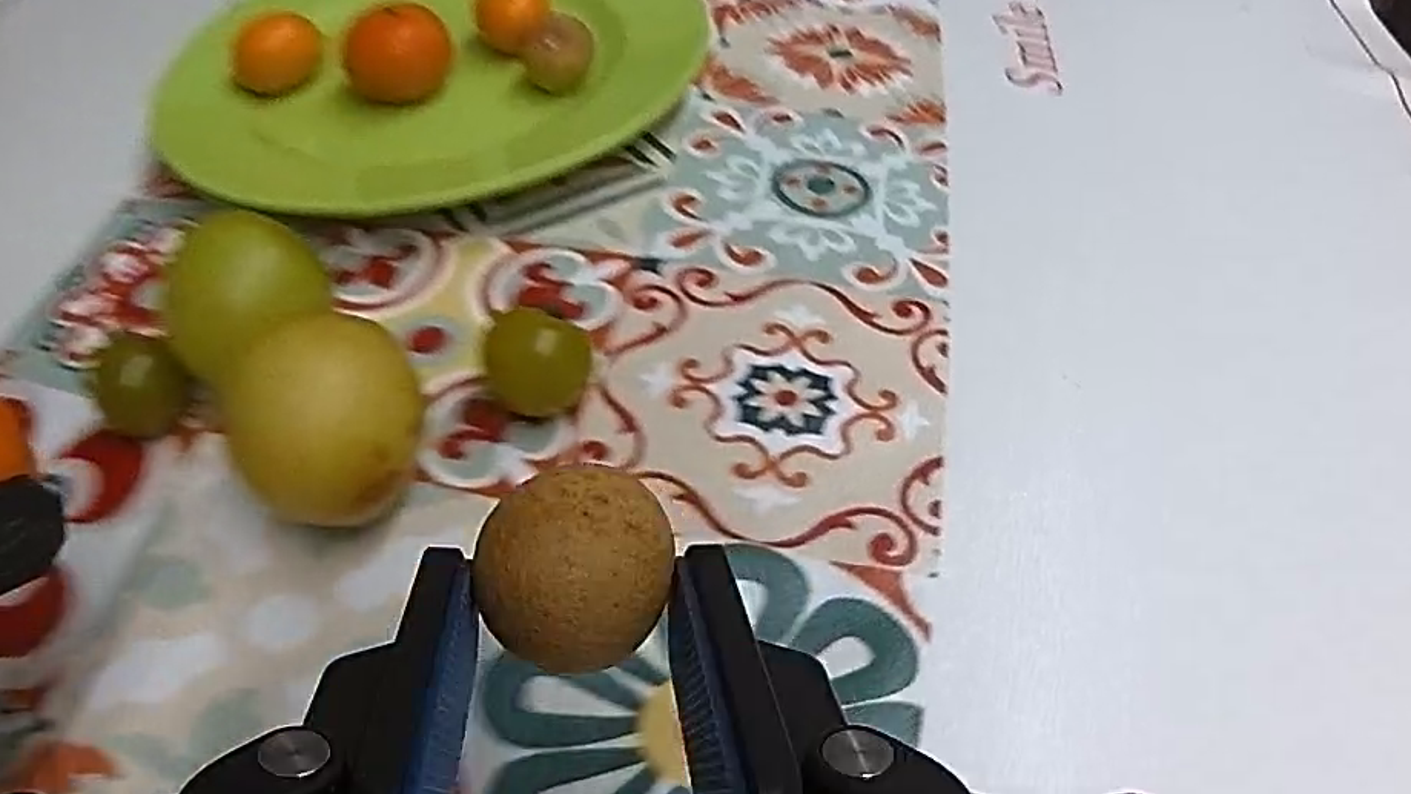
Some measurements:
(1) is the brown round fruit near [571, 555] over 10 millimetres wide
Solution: Yes.
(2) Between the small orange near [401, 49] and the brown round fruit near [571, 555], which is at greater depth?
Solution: The small orange.
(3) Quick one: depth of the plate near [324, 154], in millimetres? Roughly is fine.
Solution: Around 327 millimetres.
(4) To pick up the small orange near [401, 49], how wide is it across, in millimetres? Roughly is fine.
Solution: Around 41 millimetres.
